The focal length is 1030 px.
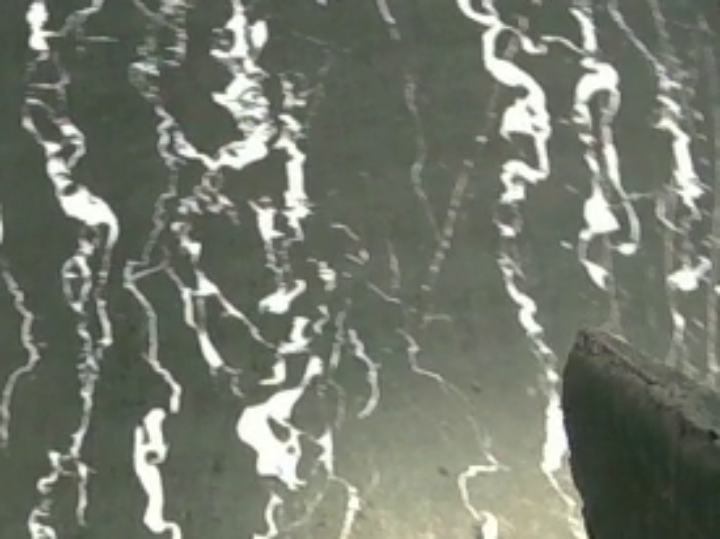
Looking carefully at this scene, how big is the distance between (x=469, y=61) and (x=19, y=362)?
0.265 m

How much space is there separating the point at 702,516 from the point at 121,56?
45.4 centimetres

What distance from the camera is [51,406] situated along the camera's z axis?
44.8cm

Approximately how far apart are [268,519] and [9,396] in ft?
0.415

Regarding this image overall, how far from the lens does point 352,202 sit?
0.493m

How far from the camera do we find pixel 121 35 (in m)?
0.515

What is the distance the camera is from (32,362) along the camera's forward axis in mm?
454

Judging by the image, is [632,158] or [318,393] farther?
[632,158]

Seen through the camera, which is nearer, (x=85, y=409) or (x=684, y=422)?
(x=684, y=422)

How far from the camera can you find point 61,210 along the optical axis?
0.479 m

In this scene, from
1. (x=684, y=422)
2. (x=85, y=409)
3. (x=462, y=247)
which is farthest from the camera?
(x=462, y=247)

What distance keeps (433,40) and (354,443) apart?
0.689 feet

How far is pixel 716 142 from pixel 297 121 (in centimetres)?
20.6

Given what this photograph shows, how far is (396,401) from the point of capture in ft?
1.515

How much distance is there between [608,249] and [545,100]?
83mm

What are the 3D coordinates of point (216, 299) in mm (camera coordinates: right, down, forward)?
(-67, 14, 471)

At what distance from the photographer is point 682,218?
1.650 ft

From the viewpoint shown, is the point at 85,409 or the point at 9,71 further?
the point at 9,71

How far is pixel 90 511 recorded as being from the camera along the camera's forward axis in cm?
43.4

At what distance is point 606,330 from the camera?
1.577ft

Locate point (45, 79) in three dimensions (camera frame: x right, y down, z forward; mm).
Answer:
(-159, -96, 503)

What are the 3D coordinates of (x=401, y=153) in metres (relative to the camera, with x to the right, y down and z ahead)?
(0.020, -0.057, 0.504)

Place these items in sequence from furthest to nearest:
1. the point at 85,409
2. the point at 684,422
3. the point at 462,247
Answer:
the point at 462,247 → the point at 85,409 → the point at 684,422
